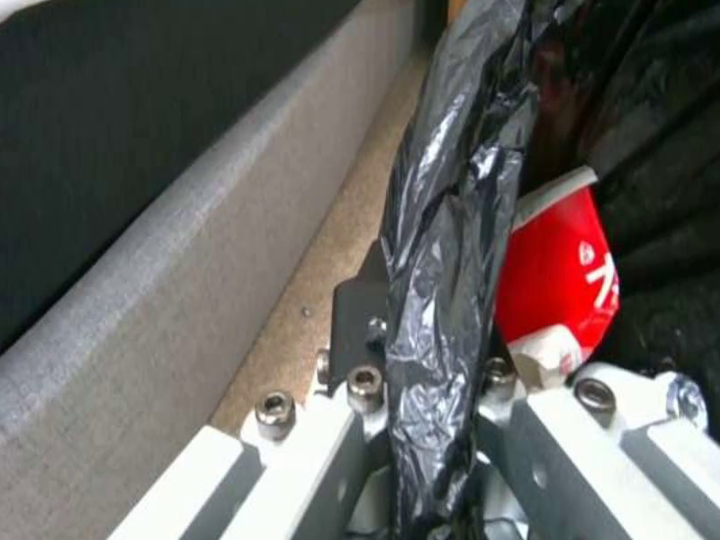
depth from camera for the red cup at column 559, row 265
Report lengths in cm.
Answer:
The estimated depth of the red cup at column 559, row 265 from the camera is 22.1 cm.
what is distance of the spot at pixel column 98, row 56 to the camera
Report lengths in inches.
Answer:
The distance from the camera to the spot at pixel column 98, row 56 is 10.3 in.
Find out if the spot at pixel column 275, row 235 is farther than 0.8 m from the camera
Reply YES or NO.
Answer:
NO
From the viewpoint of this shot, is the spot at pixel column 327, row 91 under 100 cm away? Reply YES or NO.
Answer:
YES
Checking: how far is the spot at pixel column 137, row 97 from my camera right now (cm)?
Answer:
The spot at pixel column 137, row 97 sits 29.3 cm from the camera.
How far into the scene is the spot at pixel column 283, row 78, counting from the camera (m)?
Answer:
The spot at pixel column 283, row 78 has a depth from the camera of 0.426 m.
